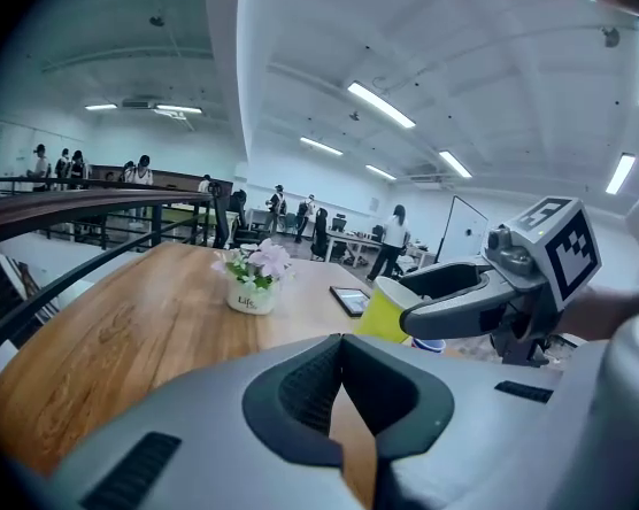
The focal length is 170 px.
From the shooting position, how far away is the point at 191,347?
273 mm

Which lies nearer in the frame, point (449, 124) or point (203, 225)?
point (203, 225)

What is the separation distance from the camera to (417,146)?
11.744 ft

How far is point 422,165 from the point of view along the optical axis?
4789mm

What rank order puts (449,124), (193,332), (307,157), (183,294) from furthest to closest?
(307,157), (449,124), (183,294), (193,332)

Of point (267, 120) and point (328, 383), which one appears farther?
point (267, 120)

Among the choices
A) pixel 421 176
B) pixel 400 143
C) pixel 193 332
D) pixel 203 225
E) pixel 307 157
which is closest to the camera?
pixel 193 332

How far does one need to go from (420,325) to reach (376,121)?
4.531 meters

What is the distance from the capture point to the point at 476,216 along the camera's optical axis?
82.46 inches

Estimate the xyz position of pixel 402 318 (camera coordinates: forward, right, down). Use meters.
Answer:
(0.130, 0.069, 0.054)

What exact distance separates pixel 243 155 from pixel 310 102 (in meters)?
2.248

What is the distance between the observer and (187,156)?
4163mm

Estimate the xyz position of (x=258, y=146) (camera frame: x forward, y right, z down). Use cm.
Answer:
(489.0, -201.0, -342.3)

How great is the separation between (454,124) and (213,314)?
463.6 centimetres

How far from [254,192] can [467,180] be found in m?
6.573

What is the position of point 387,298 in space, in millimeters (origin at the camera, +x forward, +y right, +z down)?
(150, 63, 40)

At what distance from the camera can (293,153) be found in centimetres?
532.1

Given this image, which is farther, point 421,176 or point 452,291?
point 421,176

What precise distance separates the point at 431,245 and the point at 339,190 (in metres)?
3.620

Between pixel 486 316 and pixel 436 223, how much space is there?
229.82 inches

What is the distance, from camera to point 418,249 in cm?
431.7

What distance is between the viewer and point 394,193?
19.591 ft

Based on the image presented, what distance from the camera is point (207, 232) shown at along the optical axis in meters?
2.077
